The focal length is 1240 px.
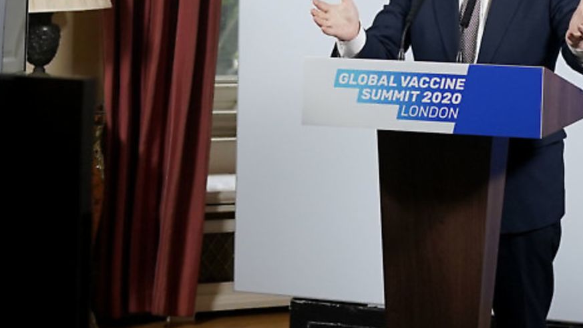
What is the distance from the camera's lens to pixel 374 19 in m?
3.25

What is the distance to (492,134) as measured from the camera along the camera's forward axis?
2.18 meters

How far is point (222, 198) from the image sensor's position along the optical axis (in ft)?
14.9

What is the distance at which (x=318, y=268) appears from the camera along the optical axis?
11.5 feet

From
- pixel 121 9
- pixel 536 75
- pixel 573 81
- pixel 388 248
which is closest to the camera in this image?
pixel 536 75

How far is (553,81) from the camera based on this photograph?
230 centimetres

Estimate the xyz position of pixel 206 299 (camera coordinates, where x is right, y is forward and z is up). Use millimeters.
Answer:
(-317, 4620, -500)

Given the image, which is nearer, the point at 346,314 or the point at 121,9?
the point at 346,314

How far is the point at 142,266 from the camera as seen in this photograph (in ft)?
14.7

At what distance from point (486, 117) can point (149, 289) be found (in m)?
2.50

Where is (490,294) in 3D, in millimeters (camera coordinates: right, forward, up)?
(394, 2519, -257)

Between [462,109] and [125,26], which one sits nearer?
[462,109]

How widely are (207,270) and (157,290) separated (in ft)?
0.88

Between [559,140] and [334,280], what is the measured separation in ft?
2.79

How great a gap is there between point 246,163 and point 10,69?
4.78 feet

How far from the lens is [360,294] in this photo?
3.48 m

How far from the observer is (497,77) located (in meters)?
2.18

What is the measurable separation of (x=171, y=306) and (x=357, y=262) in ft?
3.90

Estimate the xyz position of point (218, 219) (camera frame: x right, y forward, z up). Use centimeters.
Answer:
(-27, 459, -20)

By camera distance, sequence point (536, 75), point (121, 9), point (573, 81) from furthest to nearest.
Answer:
1. point (121, 9)
2. point (573, 81)
3. point (536, 75)

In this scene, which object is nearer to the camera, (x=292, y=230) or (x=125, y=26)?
(x=292, y=230)

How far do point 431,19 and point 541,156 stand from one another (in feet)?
1.71

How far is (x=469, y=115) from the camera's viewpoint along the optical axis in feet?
7.22
